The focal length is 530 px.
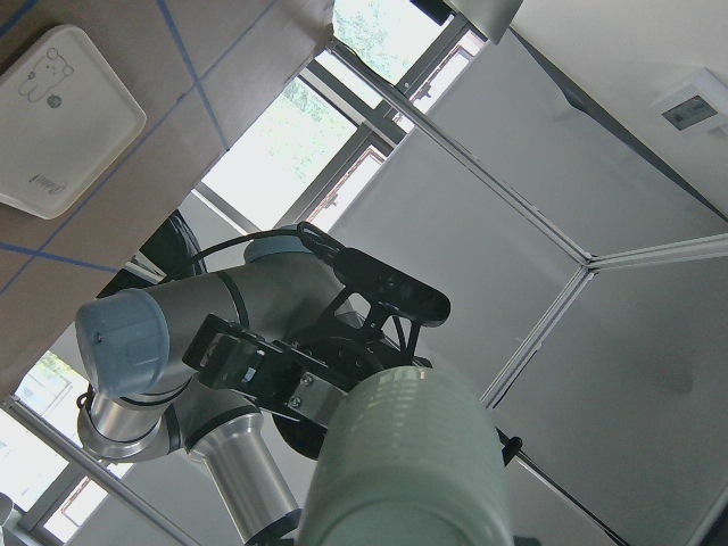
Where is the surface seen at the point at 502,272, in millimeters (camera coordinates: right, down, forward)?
(673, -14, 2574)

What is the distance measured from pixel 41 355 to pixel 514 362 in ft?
3.76

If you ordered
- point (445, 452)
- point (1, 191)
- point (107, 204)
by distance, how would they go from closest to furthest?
point (445, 452), point (1, 191), point (107, 204)

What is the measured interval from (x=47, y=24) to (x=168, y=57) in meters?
0.25

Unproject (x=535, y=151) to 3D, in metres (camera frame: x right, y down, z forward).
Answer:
(0.862, -0.622, 2.661)

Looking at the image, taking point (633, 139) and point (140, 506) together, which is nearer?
point (140, 506)

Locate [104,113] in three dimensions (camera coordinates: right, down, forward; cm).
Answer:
(-37.2, -23.2, 75.4)

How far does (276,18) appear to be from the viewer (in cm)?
100.9

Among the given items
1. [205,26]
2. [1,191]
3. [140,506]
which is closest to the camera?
[1,191]

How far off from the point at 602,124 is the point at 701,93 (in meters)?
0.58

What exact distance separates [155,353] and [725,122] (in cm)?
250.0

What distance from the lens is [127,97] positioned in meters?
0.77

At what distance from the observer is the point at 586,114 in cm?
266.8

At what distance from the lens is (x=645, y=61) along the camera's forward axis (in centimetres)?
220.7

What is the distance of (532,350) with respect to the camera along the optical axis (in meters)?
1.34

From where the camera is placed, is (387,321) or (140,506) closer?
(387,321)

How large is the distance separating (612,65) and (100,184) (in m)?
2.28

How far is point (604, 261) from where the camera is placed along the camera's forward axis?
1311 millimetres

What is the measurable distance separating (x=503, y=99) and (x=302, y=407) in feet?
8.78

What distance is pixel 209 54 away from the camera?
89.1 cm

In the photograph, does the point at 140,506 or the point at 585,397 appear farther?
the point at 585,397

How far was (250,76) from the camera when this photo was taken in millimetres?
1105

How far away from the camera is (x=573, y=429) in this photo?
262.0cm
